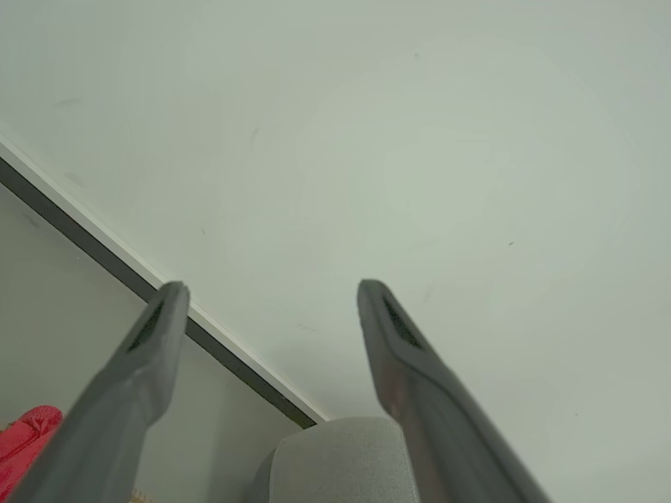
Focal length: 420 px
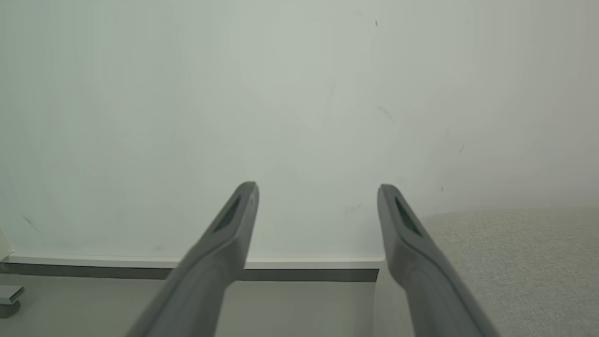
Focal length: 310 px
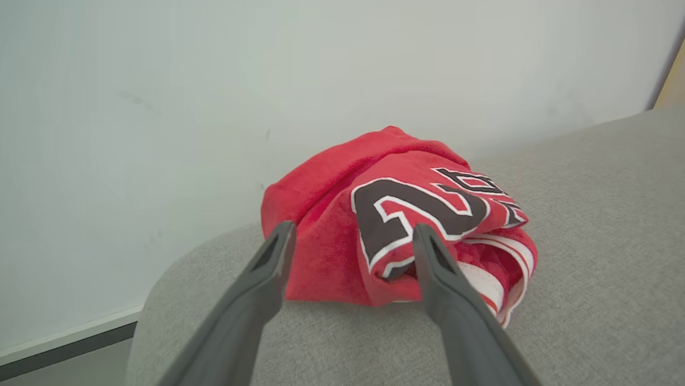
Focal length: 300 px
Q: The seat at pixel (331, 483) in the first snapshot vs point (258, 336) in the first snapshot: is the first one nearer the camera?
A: Yes.
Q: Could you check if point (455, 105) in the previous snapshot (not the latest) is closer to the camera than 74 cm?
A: Yes.
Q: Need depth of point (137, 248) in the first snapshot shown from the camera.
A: 69.1 cm.
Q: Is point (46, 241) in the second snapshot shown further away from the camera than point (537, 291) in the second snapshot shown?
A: Yes.
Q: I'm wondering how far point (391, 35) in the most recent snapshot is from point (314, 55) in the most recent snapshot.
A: 12.9 cm.
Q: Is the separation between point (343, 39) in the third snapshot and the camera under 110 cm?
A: Yes.
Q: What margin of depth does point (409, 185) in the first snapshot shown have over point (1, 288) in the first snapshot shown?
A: 16.6 cm.
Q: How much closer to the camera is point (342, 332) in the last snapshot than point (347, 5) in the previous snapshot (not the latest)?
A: 35.0 cm.
